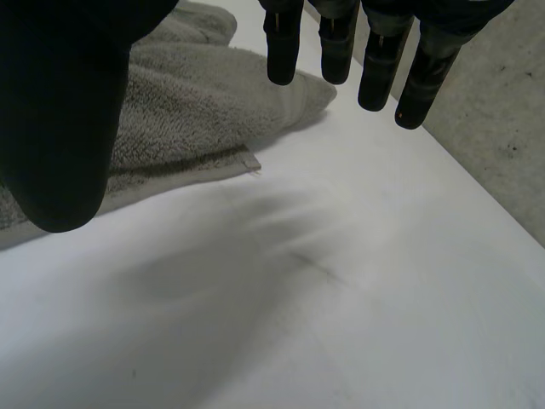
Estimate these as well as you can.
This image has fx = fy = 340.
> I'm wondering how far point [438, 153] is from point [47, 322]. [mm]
It's about 611 millimeters.
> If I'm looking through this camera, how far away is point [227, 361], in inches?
6.5 inches from the camera.
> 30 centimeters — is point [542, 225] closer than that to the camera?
no
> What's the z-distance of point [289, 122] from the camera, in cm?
The depth is 33.7 centimeters.
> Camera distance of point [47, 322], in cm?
The camera is 13.9 centimeters from point [47, 322].
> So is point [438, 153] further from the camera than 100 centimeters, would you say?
no
